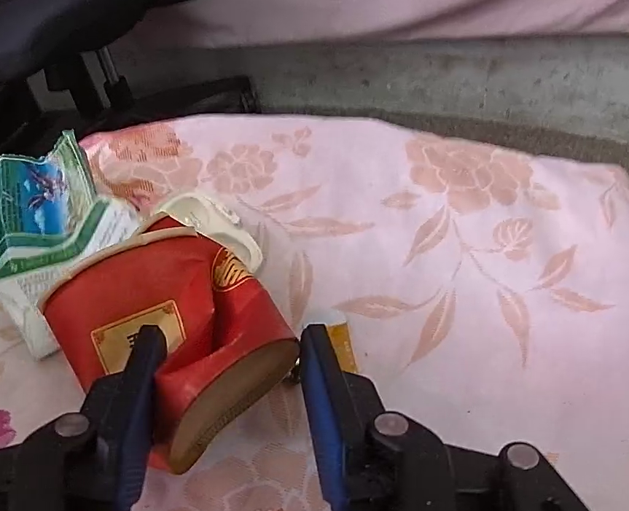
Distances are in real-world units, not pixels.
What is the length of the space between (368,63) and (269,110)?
305mm

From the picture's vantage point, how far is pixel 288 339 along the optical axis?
10.7 cm

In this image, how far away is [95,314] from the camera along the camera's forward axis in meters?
0.125

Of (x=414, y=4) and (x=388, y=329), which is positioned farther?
(x=414, y=4)

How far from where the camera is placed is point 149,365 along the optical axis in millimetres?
96

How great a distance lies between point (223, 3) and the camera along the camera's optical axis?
32.95 inches

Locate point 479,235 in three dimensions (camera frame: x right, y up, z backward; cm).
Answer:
(7.0, 0.8, -18.0)

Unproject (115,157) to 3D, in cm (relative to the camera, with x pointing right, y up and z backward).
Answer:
(-10.9, 5.4, -22.6)

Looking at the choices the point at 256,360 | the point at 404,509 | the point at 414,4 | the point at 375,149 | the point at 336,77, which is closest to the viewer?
the point at 404,509

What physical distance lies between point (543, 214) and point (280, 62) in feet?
3.189

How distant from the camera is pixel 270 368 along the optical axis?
0.358 ft

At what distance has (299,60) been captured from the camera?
1009 millimetres

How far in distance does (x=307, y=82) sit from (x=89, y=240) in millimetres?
979

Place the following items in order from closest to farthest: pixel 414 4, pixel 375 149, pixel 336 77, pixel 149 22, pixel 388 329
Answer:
pixel 388 329, pixel 375 149, pixel 414 4, pixel 149 22, pixel 336 77

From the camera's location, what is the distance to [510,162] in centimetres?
20.9

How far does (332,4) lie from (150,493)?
906 mm

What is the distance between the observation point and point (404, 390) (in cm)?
14.4

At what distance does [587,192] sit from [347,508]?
0.193 m

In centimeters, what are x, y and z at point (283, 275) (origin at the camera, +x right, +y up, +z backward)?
(-1.2, -0.8, -17.9)

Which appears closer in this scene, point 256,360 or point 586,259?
point 256,360

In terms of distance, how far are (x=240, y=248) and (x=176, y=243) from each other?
41 mm

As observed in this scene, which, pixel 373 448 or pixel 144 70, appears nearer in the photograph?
pixel 373 448

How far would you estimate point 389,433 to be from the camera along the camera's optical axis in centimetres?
7.9
